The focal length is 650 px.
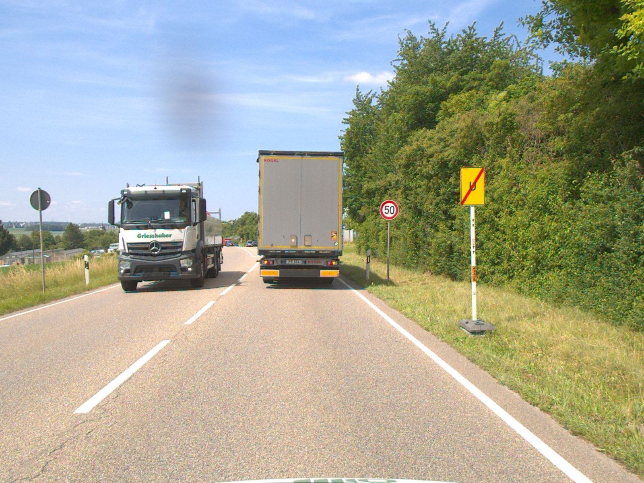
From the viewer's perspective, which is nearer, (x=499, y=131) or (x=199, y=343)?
(x=199, y=343)

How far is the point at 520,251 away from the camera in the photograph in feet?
52.1

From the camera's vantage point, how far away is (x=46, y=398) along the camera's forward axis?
634 cm

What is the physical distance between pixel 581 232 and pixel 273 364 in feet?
23.9

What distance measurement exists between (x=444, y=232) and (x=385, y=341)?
1249cm

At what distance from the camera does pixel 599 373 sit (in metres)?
7.31

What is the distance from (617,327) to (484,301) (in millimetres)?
4242

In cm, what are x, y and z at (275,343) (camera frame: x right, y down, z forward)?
(-67, 141, 946)

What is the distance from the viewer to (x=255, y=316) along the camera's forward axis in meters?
12.7

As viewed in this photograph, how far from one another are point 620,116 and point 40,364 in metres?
13.2

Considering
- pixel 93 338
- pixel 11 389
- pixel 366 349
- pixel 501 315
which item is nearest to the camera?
pixel 11 389

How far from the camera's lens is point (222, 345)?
9.30 metres

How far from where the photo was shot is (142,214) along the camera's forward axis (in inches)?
863

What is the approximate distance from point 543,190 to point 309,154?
7019mm

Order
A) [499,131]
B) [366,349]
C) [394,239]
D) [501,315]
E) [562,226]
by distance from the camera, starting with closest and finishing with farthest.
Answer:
[366,349] < [501,315] < [562,226] < [499,131] < [394,239]

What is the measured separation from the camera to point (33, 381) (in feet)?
23.5

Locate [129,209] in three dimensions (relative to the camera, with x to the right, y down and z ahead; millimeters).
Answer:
(-6140, -970, 20607)

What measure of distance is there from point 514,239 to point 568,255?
2.89 m

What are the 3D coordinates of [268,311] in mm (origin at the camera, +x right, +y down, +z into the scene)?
(-1114, 1392, 13558)

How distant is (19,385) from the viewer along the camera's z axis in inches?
277

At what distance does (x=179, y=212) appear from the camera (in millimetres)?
21929

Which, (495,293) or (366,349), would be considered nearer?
(366,349)

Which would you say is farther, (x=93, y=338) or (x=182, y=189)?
(x=182, y=189)
